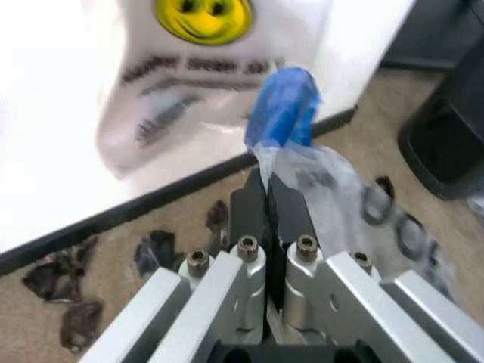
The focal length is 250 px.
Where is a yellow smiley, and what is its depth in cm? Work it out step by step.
Pixel: (200, 22)
Edges: (160, 22), (252, 22)
Size in pixels = 252 - 160 = 92 px
True size ≈ 11.1 cm
Depth = focal length · true size / size in pixels = 250 · 11.1 / 92 = 30.2 cm
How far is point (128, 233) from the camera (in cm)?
53.5
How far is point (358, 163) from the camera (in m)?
0.728
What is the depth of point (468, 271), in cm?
63.3
